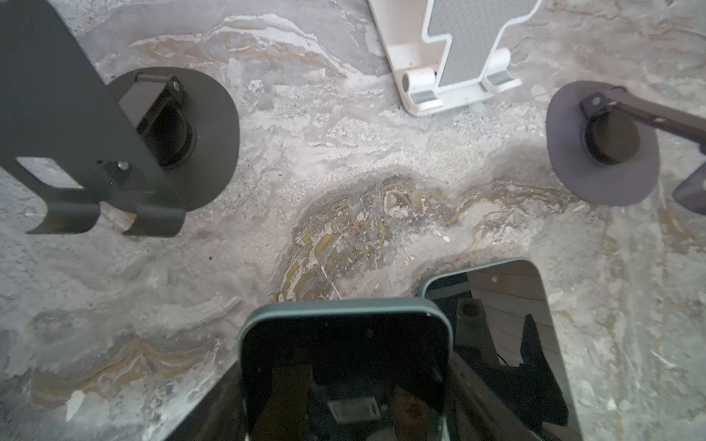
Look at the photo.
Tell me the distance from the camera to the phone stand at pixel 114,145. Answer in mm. approx. 81 millimeters
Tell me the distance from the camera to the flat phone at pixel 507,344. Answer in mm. approx. 134 millimeters
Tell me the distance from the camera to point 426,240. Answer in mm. approx. 147 millimeters
